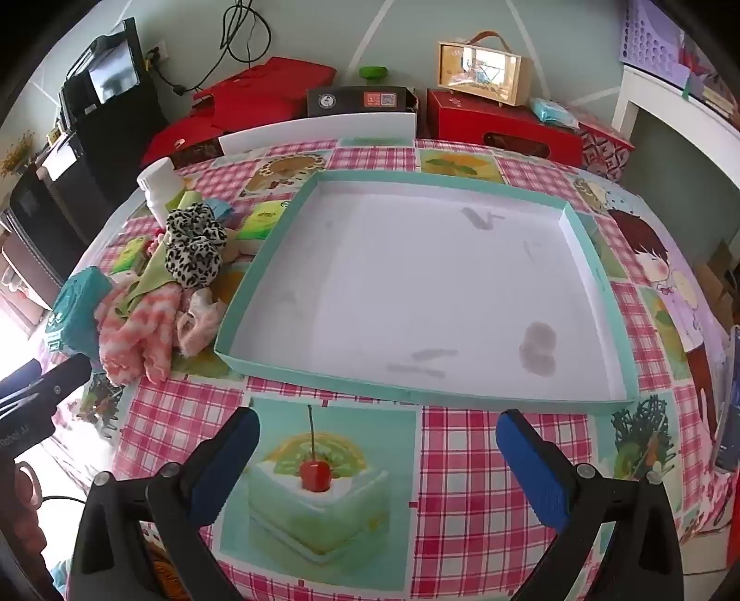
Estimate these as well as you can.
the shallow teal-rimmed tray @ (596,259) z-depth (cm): 19.5
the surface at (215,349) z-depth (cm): 16.0
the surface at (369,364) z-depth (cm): 18.2
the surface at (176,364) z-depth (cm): 19.3
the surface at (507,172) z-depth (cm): 32.1
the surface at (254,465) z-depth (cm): 15.0
